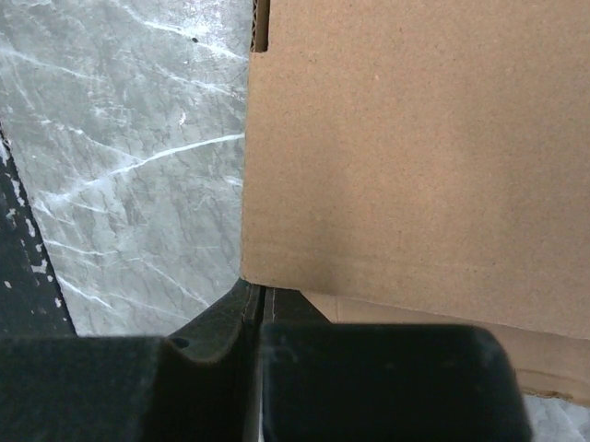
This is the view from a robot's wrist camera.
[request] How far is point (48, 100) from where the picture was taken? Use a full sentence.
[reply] Along the camera's viewing axis, point (48, 100) is 17.0 cm out.
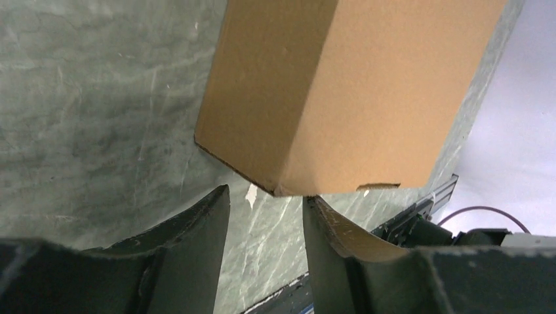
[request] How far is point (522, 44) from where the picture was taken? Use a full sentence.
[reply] Along the camera's viewing axis, point (522, 44) is 55.9 cm out.
